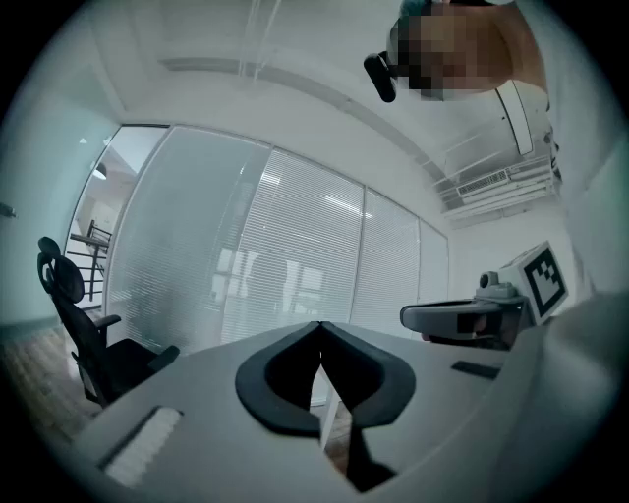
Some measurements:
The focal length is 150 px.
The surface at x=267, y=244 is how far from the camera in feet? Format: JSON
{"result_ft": 3.8}

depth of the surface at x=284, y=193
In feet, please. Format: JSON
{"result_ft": 4.1}

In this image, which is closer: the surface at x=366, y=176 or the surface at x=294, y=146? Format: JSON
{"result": "surface at x=294, y=146"}

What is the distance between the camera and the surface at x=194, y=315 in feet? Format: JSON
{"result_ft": 2.8}

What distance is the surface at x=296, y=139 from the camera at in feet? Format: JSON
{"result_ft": 4.5}

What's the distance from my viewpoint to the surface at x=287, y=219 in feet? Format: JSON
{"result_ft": 4.1}

